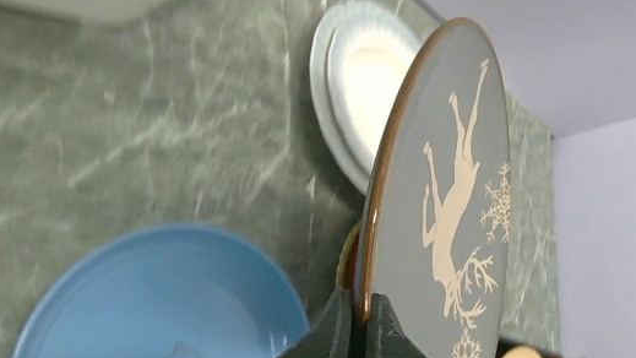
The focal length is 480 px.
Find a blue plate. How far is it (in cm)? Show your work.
Location: (174, 303)
Edges: (41, 302), (299, 302)
Size in pixels = 299 - 41 = 258 px
Physical size ~ 16.9 cm
Depth = focal length * physical size / size in pixels = 480 * 16.9 / 258 = 31.4 cm
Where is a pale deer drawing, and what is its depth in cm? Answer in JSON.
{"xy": [450, 209], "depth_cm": 22.6}
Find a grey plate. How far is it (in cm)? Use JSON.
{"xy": [352, 9], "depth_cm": 45.1}
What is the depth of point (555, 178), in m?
0.967
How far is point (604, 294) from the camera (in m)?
0.873
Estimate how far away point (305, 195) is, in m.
0.437
